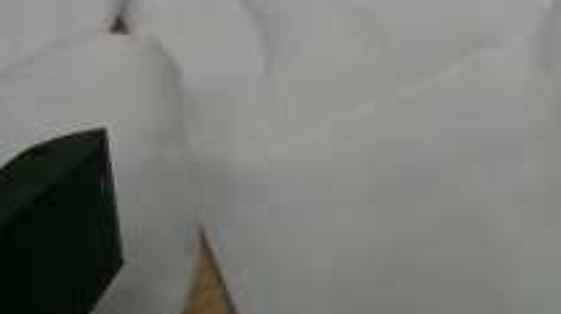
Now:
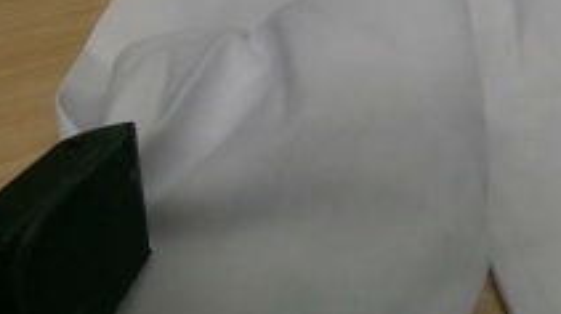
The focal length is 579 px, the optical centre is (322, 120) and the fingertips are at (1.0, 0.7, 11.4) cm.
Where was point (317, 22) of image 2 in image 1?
[14, 96]
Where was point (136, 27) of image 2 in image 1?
out of view
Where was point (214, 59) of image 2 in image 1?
out of view
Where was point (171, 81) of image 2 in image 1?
out of view
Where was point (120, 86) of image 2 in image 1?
out of view
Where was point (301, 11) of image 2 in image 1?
[3, 86]
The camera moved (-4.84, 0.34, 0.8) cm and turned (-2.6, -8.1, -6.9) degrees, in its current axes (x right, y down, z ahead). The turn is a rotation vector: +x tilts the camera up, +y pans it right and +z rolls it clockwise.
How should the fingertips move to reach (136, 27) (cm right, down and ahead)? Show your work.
In image 1: out of view, so can't triangulate
Depth by eye ≈ 18.5 cm
Right of the camera = (x - centre x) · depth / focal length = (136 - 322) · 18.5 / 579 = -5.9 cm
Down from the camera = (y - centre y) · depth / focal length = (27 - 120) · 18.5 / 579 = -3.0 cm
From the fingertips = (right, down, depth) - fingertips = (-5.9, -3.0, 18.5) - (1.0, 0.7, 11.4) = (-6.9, -3.7, 7.1) cm
Would closing now pinch that exact spot? no
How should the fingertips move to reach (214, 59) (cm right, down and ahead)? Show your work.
In image 1: out of view, so can't triangulate
Depth by eye ≈ 11.7 cm
Right of the camera = (x - centre x) · depth / focal length = (214 - 322) · 11.7 / 579 = -2.2 cm
Down from the camera = (y - centre y) · depth / focal length = (59 - 120) · 11.7 / 579 = -1.2 cm
From the fingertips = (right, down, depth) - fingertips = (-2.2, -1.2, 11.7) - (1.0, 0.7, 11.4) = (-3.2, -1.9, 0.3) cm
Would closing now pinch that exact spot? maybe
